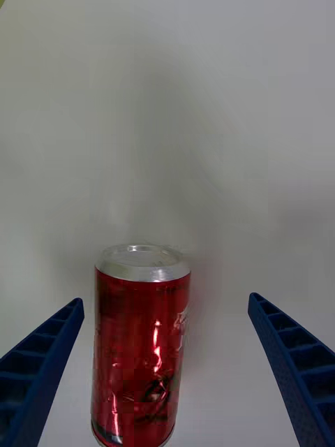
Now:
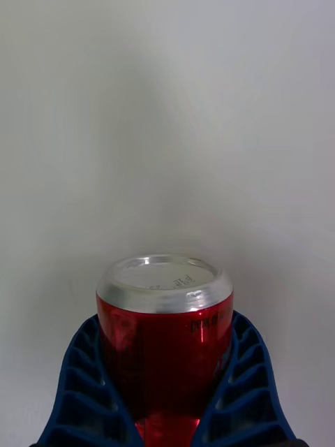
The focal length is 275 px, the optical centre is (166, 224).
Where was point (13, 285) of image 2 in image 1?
[25, 272]
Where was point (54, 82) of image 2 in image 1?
[31, 107]
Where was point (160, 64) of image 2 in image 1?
[111, 81]
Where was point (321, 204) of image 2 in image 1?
[254, 182]
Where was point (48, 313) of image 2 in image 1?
[54, 291]
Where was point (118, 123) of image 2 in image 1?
[85, 134]
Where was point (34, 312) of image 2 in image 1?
[44, 292]
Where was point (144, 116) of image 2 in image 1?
[104, 126]
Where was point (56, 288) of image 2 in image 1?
[57, 271]
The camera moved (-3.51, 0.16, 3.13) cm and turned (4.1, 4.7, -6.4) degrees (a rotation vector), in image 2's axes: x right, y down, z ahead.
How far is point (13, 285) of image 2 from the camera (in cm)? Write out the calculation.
In image 1: (25, 272)
Lens distortion: small
With the camera's turn undone = (25, 272) rotated by (-4.1, -4.7, 6.4) degrees = (-13, 277)
Shift in x = -13 - 13 = -26 px
Pixels from centre = -13 - 166 = -179 px
Depth = (focal length * move right - pixels from centre * move ahead) / shift = (275 * (-3.51) - (-179) * 3.13) / (-26) = (-965.25 - (-560.27)) / (-26) = -404.98 / (-26) = 15.6 cm
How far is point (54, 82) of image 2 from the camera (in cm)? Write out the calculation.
In image 1: (31, 107)
Lens distortion: small
With the camera's turn undone = (31, 107) rotated by (-4.1, -4.7, 6.4) degrees = (20, 110)
Shift in x = 20 - 54 = -34 px
Pixels from centre = 20 - 166 = -146 px
Depth = (focal length * move right - pixels from centre * move ahead) / shift = (275 * (-3.51) - (-146) * 3.13) / (-34) = (-965.25 - (-456.98)) / (-34) = -508.27 / (-34) = 14.9 cm
